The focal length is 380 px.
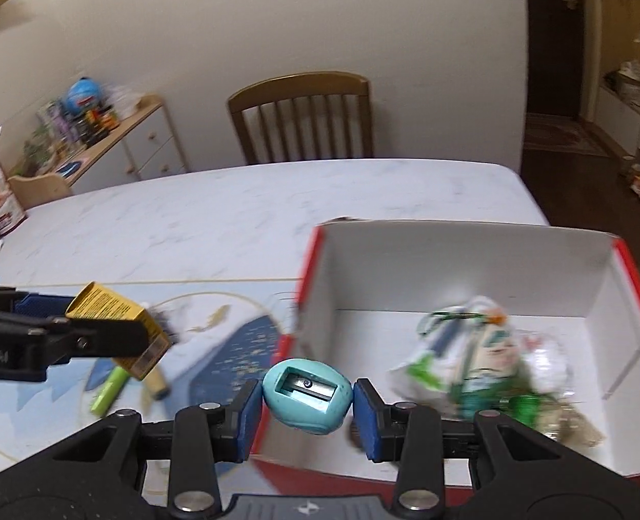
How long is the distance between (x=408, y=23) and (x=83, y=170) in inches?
41.19

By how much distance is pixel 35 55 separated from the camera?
94.8cm

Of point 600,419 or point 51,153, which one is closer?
point 600,419

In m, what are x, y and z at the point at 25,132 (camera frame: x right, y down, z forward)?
(-0.923, -0.435, 0.905)

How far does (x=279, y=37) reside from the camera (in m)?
1.095

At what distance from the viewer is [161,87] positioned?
123.1 cm

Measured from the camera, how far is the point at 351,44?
3.593ft

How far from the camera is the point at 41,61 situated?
98.2 centimetres

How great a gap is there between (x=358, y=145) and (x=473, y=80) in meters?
0.463

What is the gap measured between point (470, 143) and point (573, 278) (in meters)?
1.093

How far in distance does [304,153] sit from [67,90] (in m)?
0.959

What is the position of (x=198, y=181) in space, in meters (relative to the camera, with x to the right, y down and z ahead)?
(-0.228, -0.152, 0.692)

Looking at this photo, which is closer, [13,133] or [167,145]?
[13,133]

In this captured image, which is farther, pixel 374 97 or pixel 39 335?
pixel 374 97

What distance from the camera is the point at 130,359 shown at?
0.170 m

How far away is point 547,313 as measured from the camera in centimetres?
33.9

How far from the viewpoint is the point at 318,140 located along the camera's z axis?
48.59 inches
